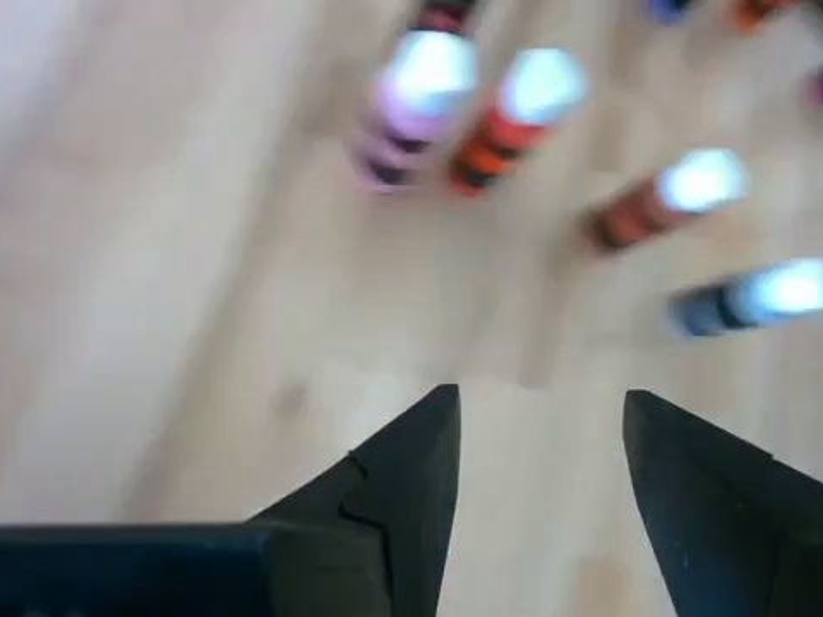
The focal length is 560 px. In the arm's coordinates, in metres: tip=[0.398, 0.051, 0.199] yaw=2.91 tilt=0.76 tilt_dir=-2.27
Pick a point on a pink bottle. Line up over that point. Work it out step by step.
Pink bottle: at (426, 86)
Where the gripper would land: (365, 459)
Offset right in the picture ≈ -0.006 m (as if seen from straight overhead; perspective puts the point's pixel right of the landing spot)
Offset up in the picture ≈ 0.136 m
Picture right, in the arm's axes = (cos(yaw), sin(yaw)) = (cos(2.91), sin(2.91)) = (-0.973, 0.230)
Picture up, in the arm's axes = (-sin(yaw), cos(yaw)) = (-0.230, -0.973)
Move = offset right × picture right + offset up × picture up = -0.006 × (-0.973, 0.230) + 0.136 × (-0.230, -0.973) = (-0.025, -0.134) m
New position = tip + move = (0.398, 0.051) + (-0.025, -0.134) = (0.373, -0.083) m
Length of the move = √((-0.025)² + (-0.134)²) = 0.136 m
Lined up already (within 0.02 m)? 0.136 ≥ 0.02, so no
